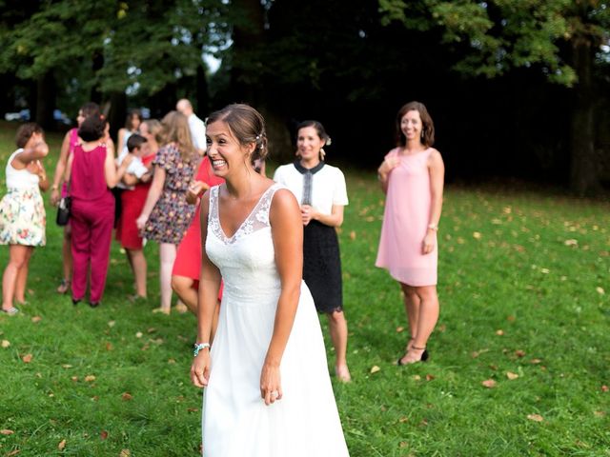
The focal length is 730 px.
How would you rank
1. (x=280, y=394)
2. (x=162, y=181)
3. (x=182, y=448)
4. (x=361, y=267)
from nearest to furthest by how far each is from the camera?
(x=280, y=394) < (x=182, y=448) < (x=162, y=181) < (x=361, y=267)

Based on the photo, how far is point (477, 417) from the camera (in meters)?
5.50

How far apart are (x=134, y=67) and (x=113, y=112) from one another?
5.76 metres

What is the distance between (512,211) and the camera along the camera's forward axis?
16.0m

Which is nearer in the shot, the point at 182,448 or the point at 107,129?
the point at 182,448

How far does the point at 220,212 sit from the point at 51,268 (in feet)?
23.0

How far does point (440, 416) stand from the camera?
552 cm

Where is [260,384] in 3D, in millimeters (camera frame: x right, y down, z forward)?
(-194, 682, 3203)

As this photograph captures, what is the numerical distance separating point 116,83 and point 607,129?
14.1m

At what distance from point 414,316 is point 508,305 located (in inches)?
86.4

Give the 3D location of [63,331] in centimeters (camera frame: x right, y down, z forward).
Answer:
(-234, 100, 710)

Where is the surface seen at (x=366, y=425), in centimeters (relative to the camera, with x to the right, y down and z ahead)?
(45, 143, 530)

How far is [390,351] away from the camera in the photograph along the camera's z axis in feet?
23.2

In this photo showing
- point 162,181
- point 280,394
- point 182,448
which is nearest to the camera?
point 280,394

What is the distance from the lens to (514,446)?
5059mm

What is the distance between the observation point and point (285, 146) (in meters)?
22.1

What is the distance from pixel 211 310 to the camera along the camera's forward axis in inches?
141

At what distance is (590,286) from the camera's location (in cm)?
965

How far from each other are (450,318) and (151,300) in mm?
3458

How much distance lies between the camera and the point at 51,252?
10.4 m

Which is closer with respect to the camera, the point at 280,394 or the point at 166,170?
the point at 280,394

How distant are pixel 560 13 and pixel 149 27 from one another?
10.0 meters

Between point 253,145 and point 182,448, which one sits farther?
point 182,448
